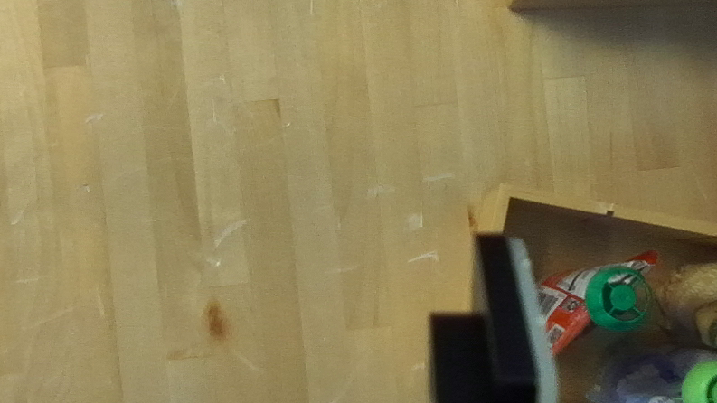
Question: From the camera, how far is pixel (x=23, y=51)? [cm]
Answer: roughly 59.9 cm

Question: For this image, determine the depth of pixel (x=370, y=392). [cm]
Answer: roughly 59.1 cm

Question: Need depth of pixel (x=663, y=3) from the camera. [cm]
Answer: roughly 60.9 cm

Question: Distance, pixel (x=283, y=318) to pixel (x=23, y=51)? [cm]
Answer: roughly 22.9 cm

Question: So how far away from us is pixel (x=136, y=385) in this picture? [cm]
Answer: roughly 58.7 cm

